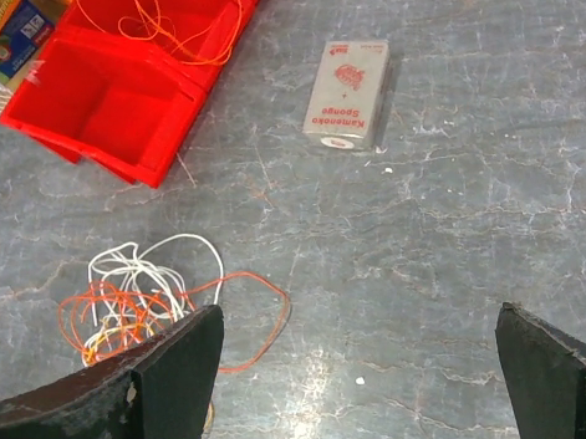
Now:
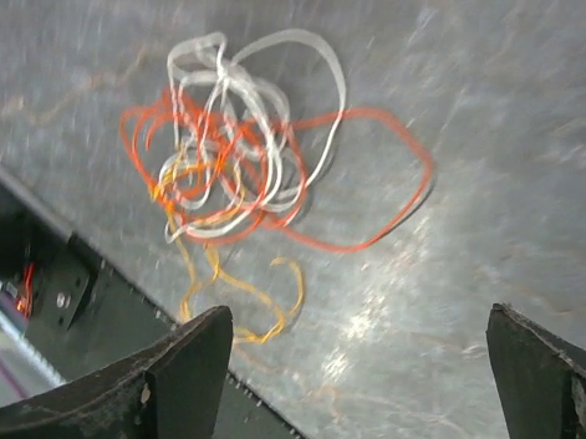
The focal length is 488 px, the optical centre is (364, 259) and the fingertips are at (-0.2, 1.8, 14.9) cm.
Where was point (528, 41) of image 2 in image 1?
[329, 215]
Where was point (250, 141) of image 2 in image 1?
[160, 305]
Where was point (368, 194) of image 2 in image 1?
[249, 326]
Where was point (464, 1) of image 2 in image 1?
[288, 200]
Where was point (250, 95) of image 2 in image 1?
[157, 275]
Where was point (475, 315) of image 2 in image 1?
[337, 387]
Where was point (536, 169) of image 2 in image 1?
[351, 285]
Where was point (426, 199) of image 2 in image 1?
[288, 320]
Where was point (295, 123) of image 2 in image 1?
[190, 290]
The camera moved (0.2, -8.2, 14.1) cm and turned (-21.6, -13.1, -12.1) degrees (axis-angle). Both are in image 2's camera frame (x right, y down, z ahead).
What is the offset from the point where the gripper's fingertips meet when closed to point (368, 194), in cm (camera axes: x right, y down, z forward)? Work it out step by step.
In image 1: (249, 326)
Lens distortion: small
Corrected for the turn = (249, 326) rotated by (21.6, 13.1, 12.1) degrees = (370, 127)
Disparity in y = 127 - 194 = -67 px
Pixels from centre = 127 - 259 = -132 px
Depth = (focal length · move down - pixels from centre · move ahead) / disparity = (488 · (-8.2) - (-132) · 14.1) / (-67) = (-4001.6 - (-1861.2)) / (-67) = -2140.4 / (-67) = 31.9 cm
Right of the camera = (x - centre x) · depth / focal length = (368 - 364) · 31.9 / 488 = 0.3 cm
Down from the camera = (y - centre y) · depth / focal length = (194 - 259) · 31.9 / 488 = -4.2 cm
Offset = (right, down, depth) - fingertips = (0.3, -4.2, 31.9) - (-0.2, 1.8, 14.9) = (0.5, -6.0, 17.0) cm
If I closed now, would that point be between the fingertips? no
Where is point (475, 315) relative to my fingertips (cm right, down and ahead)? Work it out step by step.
In image 1: (337, 387)
Lens distortion: small
Corrected for the turn = (337, 387) rotated by (21.6, 13.1, 12.1) degrees = (443, 204)
Disparity in y = 204 - 315 = -111 px
Pixels from centre = 204 - 259 = -55 px
Depth = (focal length · move down - pixels from centre · move ahead) / disparity = (488 · (-8.2) - (-55) · 14.1) / (-111) = (-4001.6 - (-775.5)) / (-111) = -3226.1 / (-111) = 29.1 cm
Right of the camera = (x - centre x) · depth / focal length = (475 - 364) · 29.1 / 488 = 6.6 cm
Down from the camera = (y - centre y) · depth / focal length = (315 - 259) · 29.1 / 488 = 3.3 cm
Offset = (right, down, depth) - fingertips = (6.6, 3.3, 29.1) - (-0.2, 1.8, 14.9) = (6.8, 1.5, 14.2) cm
If I closed now, would that point be between the fingertips? no
